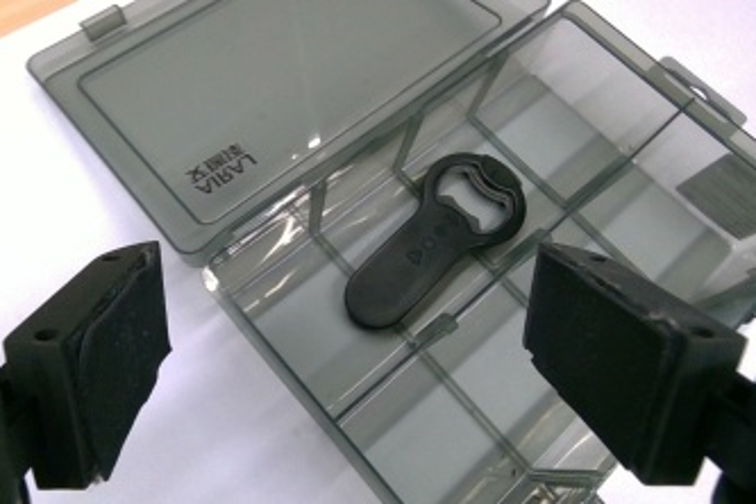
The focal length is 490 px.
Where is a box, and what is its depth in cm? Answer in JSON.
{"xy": [468, 452], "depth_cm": 18.3}
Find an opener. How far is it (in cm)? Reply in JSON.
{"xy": [430, 241], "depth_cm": 19.8}
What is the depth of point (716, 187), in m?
0.210
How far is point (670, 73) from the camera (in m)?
0.201
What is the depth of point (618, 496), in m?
0.181
